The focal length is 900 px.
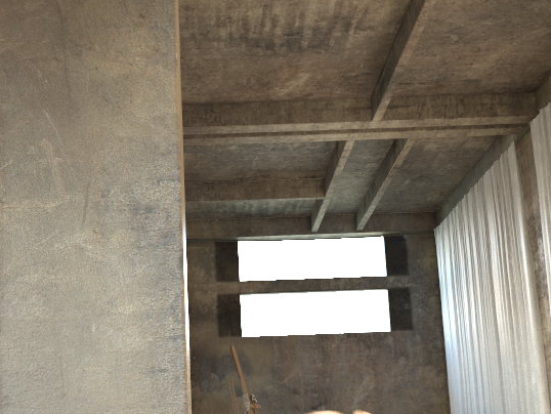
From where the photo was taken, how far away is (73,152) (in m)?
4.50

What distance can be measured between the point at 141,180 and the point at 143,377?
0.98 metres

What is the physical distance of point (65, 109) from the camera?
4.57 metres

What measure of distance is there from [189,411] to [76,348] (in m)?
0.68

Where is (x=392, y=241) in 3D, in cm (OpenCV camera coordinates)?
(374, 112, 2913)

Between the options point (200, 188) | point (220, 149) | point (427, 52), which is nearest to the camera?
point (427, 52)

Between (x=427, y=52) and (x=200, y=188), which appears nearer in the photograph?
(x=427, y=52)

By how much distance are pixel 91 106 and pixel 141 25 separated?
0.51 metres

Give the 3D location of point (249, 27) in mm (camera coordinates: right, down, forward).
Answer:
(-489, -3224, 16747)

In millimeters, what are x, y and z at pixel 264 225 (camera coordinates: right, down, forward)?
(-350, 614, 28679)

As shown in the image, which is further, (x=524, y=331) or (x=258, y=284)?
(x=258, y=284)

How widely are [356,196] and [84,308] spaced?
75.6 feet

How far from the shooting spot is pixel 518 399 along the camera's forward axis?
20.9 m

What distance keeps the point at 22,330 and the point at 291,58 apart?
47.1 ft

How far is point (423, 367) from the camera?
28030 mm

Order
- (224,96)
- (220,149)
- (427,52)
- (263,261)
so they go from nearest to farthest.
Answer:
(427,52), (224,96), (220,149), (263,261)

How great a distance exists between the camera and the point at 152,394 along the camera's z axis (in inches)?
165

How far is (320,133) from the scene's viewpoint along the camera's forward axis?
2057cm

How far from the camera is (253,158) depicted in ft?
76.8

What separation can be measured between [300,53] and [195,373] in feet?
42.3

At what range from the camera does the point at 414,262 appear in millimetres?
28971

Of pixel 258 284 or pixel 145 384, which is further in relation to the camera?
pixel 258 284

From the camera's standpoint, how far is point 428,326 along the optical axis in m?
28.4
